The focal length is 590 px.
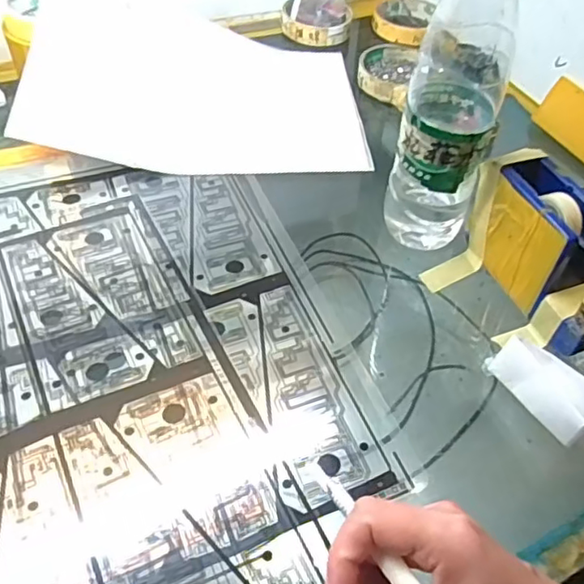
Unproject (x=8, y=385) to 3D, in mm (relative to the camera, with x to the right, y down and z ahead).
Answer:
(-173, 57, 378)

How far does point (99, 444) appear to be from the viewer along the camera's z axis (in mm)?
353

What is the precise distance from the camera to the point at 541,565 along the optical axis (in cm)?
31.8

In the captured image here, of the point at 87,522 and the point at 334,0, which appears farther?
the point at 334,0

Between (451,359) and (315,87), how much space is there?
0.32 m

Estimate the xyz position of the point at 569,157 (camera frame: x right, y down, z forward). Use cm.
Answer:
(27.4, -13.3, 56.9)

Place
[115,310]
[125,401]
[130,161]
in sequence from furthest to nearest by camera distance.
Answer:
1. [130,161]
2. [115,310]
3. [125,401]

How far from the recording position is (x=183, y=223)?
476 millimetres

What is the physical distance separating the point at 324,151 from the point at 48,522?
1.229 ft

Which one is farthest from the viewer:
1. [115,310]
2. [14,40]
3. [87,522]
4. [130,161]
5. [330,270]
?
[330,270]

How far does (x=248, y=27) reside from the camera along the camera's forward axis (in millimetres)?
721

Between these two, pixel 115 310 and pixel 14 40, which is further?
pixel 14 40

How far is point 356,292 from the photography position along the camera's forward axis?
2.201ft

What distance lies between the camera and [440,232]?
48.5cm

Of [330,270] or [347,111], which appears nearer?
[347,111]

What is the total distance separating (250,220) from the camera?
481 mm

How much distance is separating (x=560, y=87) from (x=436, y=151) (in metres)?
0.28

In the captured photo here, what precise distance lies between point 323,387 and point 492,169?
196 millimetres

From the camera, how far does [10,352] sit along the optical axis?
1.293 feet

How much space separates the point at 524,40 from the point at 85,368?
1.795 ft

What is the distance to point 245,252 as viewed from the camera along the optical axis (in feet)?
1.50

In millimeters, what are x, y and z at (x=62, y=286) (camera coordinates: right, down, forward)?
(-161, -4, 431)

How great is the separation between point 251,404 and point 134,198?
0.715 feet
